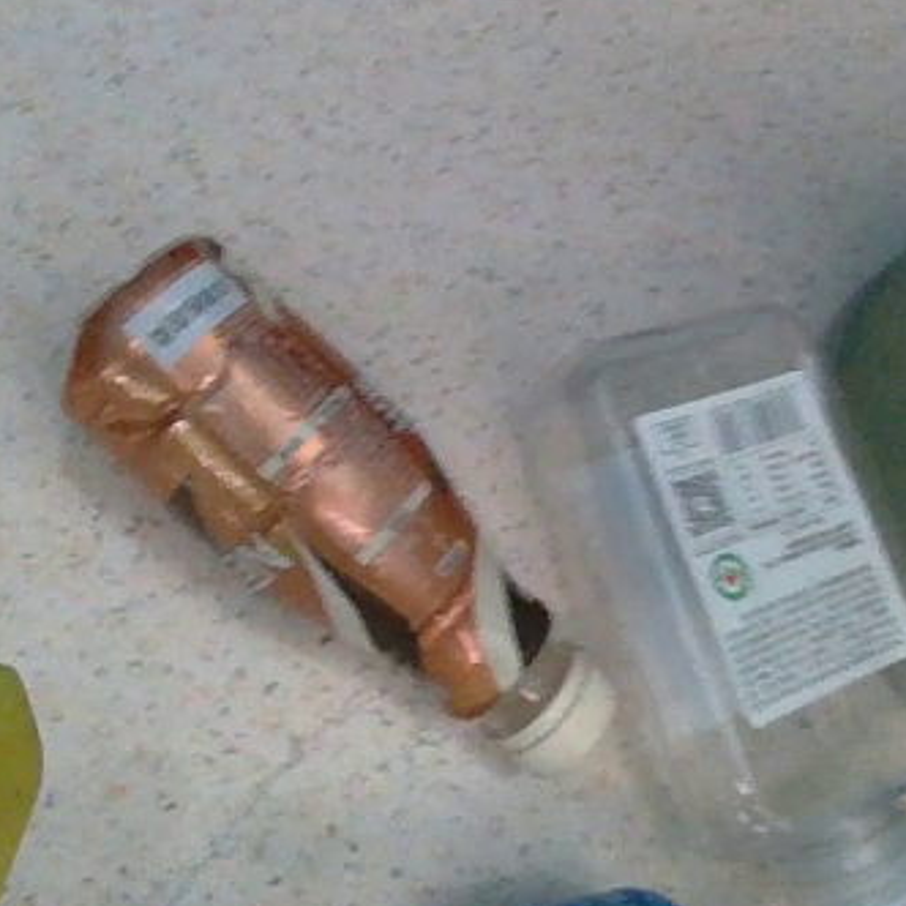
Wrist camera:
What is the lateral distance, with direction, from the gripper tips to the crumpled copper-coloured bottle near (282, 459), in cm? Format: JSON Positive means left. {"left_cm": 6.3}
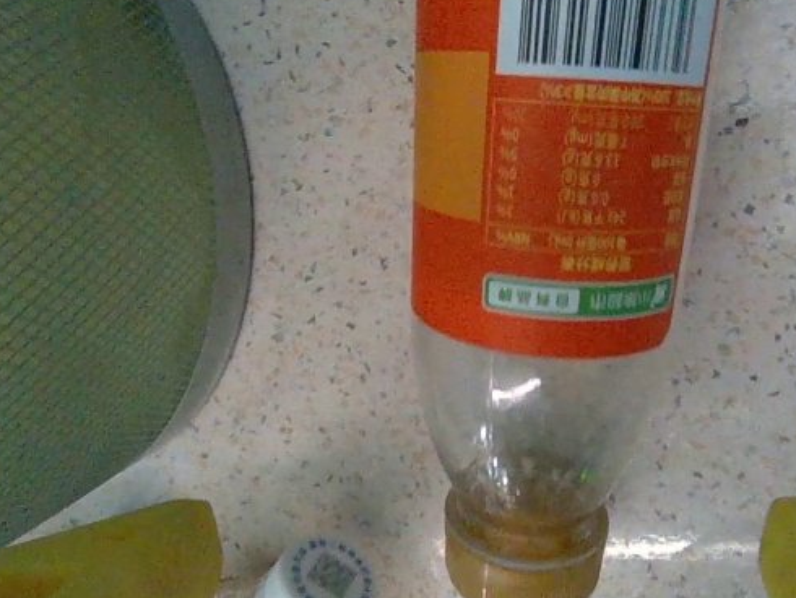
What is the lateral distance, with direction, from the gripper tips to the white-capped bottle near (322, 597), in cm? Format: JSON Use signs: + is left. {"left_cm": 4.3}
